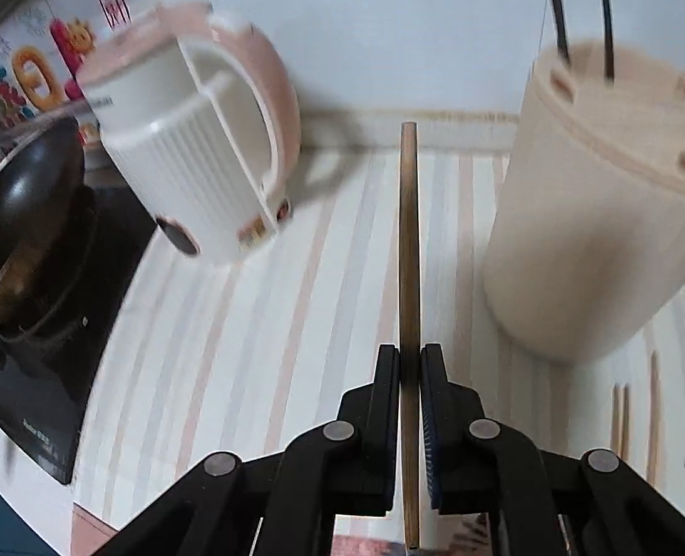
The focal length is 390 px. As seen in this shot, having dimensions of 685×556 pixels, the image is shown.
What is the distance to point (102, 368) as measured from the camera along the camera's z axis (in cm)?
38.6

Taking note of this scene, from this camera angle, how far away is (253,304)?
392 millimetres

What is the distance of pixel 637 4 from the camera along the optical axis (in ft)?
0.70

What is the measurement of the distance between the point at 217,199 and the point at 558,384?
35.7cm

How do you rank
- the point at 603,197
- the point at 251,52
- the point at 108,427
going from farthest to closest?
the point at 108,427
the point at 251,52
the point at 603,197

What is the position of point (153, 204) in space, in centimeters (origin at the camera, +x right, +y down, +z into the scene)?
(-19.0, -6.9, 34.2)

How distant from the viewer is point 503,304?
0.28 m

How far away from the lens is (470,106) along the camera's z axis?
0.38 meters

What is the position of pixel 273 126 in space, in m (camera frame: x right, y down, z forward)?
(-0.056, -0.115, 0.277)

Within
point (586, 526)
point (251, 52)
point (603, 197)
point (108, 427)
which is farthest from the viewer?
point (108, 427)

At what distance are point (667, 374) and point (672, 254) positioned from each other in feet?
0.71

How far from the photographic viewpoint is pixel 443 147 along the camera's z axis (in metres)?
0.43

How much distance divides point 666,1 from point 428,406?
430 mm

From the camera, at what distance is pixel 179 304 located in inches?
16.15

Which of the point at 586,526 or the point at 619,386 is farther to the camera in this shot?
the point at 619,386

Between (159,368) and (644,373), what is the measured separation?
0.49 metres

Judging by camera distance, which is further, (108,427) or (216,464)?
(108,427)

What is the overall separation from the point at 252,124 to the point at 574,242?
10.25 inches

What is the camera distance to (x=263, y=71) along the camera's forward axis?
243mm

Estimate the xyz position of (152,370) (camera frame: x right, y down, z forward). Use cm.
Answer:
(-21.1, 10.2, 37.5)

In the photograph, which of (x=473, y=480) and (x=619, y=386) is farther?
(x=619, y=386)

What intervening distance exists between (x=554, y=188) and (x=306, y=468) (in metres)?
0.17

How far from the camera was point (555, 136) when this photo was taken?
0.15 meters
